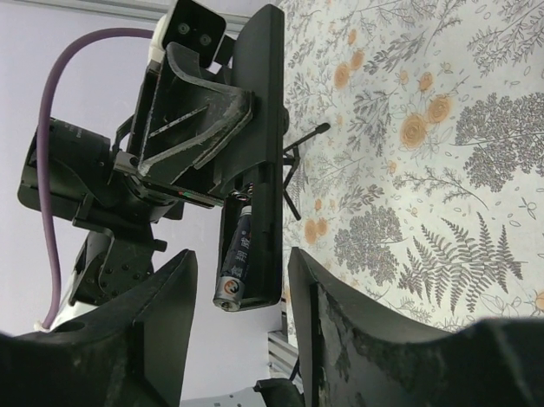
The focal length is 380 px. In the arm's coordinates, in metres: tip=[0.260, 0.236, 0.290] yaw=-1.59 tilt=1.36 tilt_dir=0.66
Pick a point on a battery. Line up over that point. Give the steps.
Battery: at (232, 276)
Spot straight below the gripper: (242, 258)
Gap right in the picture ≈ 0.007 m, ignoring height (the point only appears left of the landing spot because of the viewpoint)
Gap up in the picture ≈ -0.005 m
Picture right, in the arm's axes = (cos(yaw), sin(yaw)) = (cos(-1.59), sin(-1.59)) = (-0.019, -1.000)
Picture up, in the arm's axes = (-sin(yaw), cos(yaw)) = (1.000, -0.019)
Move = gap right × picture right + gap up × picture up = 0.007 × (-0.019, -1.000) + (-0.005) × (1.000, -0.019) = (-0.005, -0.007) m
New position = tip + move = (0.260, 0.236) + (-0.005, -0.007) = (0.255, 0.229) m
Distance to move = √((-0.005)² + (-0.007)²) = 0.009 m
Lined up before the move (within 0.02 m)? 0.009 < 0.02, so yes
